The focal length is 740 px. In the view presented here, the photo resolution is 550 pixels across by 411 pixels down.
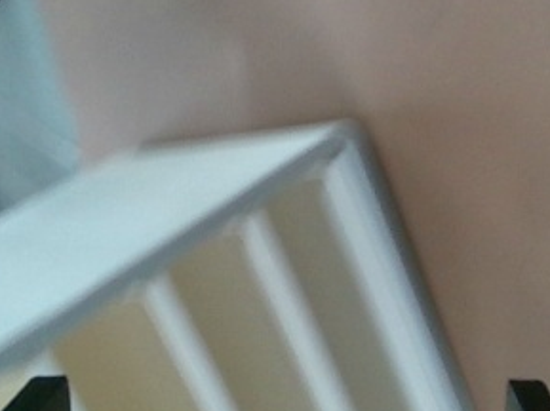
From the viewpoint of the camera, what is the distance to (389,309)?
47.8 cm

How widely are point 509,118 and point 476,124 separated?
0.89 inches

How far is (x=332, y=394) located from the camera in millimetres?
455

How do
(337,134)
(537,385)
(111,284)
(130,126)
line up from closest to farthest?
(537,385)
(111,284)
(337,134)
(130,126)

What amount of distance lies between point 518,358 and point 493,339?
0.74 inches

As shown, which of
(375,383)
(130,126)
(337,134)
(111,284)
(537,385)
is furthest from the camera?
(130,126)

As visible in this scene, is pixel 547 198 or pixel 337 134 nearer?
pixel 547 198

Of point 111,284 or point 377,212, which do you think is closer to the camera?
point 111,284

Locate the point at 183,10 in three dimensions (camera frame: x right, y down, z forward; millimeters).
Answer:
(-68, -148, 556)

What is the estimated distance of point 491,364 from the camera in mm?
471

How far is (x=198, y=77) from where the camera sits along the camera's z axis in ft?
1.918

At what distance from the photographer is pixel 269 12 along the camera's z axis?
476 millimetres

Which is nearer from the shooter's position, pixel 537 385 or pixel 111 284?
pixel 537 385

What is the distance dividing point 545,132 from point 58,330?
0.248 meters

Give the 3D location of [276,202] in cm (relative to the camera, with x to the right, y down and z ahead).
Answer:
(0.2, -0.2, 43.2)

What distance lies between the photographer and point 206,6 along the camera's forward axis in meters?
0.531

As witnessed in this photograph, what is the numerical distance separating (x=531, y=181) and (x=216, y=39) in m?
0.265

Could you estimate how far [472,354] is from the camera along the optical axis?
18.89 inches

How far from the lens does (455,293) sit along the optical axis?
0.465 meters

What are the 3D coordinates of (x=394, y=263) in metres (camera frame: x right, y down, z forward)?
(0.077, 0.036, 0.469)

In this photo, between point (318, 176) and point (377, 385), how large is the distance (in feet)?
0.486

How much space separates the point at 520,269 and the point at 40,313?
252 millimetres

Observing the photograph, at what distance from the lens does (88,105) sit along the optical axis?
30.92 inches
